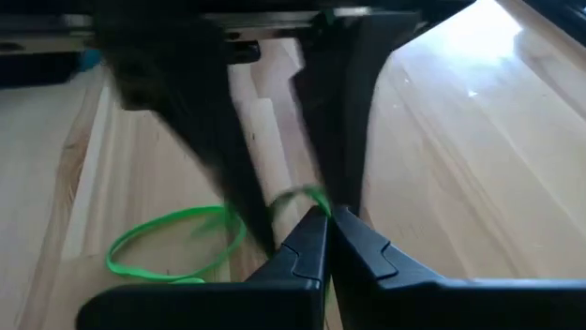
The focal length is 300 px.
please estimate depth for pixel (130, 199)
~19 centimeters
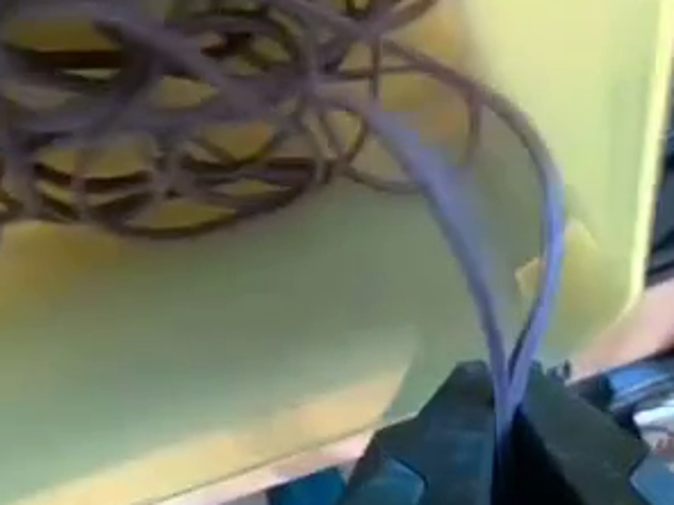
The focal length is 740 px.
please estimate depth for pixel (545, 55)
~11 centimeters
